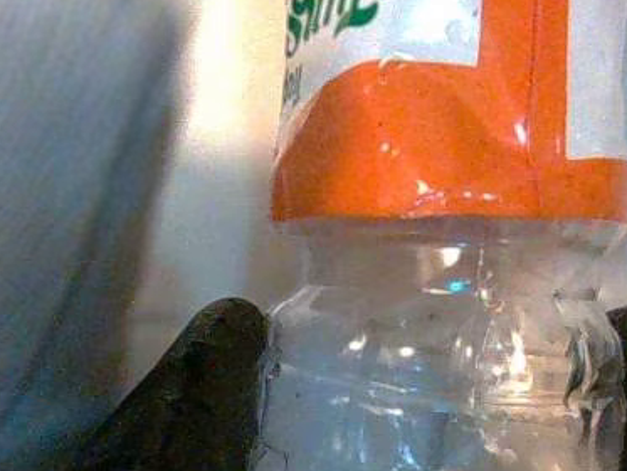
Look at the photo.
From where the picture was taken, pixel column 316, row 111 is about 0.077 m away.
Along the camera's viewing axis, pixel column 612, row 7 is 0.071 m out.
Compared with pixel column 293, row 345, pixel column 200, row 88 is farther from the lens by 0.029 m.
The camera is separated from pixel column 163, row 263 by 0.110 m.
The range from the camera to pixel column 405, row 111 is 0.070 m.
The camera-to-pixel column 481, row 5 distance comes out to 0.068 m.
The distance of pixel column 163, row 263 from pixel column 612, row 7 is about 0.074 m.
